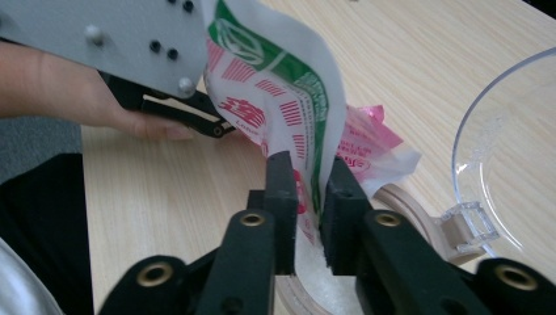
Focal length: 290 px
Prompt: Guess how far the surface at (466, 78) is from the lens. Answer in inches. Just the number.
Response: 12.5

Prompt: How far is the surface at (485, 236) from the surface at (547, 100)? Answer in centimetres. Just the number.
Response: 28.5

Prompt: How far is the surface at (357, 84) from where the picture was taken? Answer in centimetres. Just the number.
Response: 31.4

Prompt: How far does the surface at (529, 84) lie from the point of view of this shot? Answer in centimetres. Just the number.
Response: 10.0

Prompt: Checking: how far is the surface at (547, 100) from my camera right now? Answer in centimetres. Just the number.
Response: 29.9

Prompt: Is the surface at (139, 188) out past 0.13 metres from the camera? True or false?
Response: true

